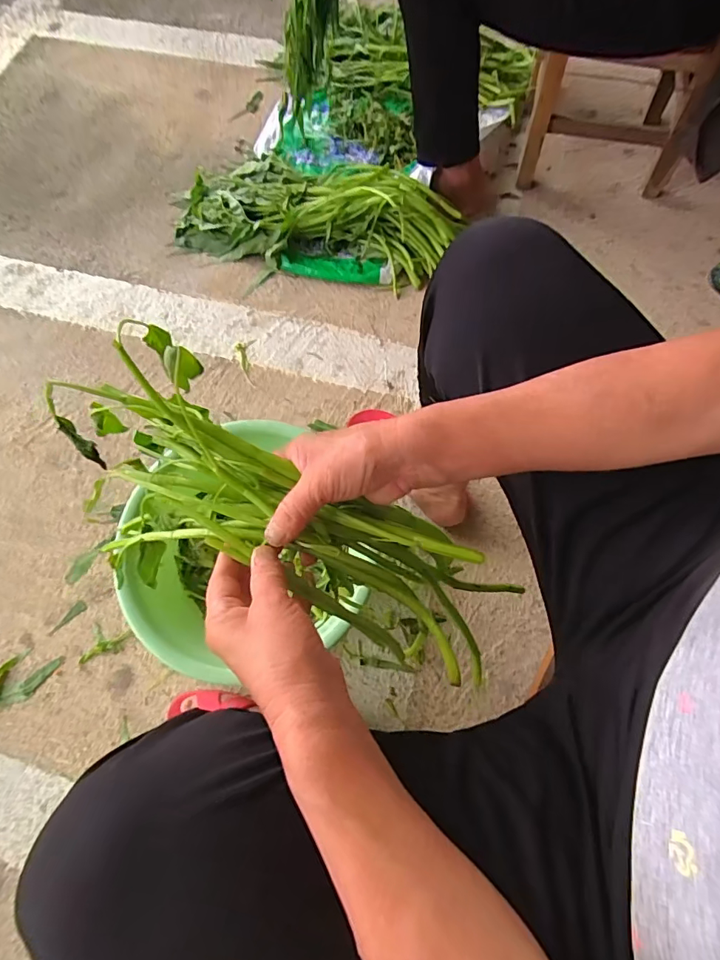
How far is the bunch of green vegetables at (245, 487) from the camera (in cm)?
35.3
